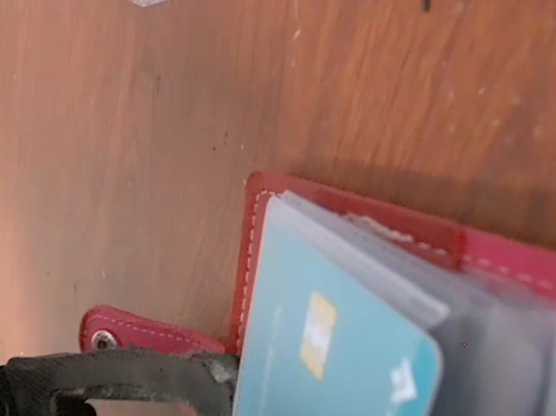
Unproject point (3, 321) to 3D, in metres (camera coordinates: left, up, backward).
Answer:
(0.213, -0.083, -0.431)

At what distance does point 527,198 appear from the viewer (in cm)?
7.8

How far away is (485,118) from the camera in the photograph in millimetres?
85

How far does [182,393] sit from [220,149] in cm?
5.8

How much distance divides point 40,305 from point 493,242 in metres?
0.298

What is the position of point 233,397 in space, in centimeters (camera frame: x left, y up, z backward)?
(1.0, -3.8, -12.0)

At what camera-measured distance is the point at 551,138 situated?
0.077 m

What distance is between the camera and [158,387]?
0.418 ft

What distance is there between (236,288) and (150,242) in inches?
2.22

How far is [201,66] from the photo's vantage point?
6.27 inches

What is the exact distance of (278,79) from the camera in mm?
128

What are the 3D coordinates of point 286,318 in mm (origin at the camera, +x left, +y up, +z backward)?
(-1, -18, -102)

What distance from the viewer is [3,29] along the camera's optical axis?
44.0 cm

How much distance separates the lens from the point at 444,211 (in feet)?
0.294

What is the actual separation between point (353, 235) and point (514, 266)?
2.7 centimetres

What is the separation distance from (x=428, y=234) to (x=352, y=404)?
0.087 feet

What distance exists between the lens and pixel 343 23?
112 millimetres

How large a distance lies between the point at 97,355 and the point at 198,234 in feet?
0.131
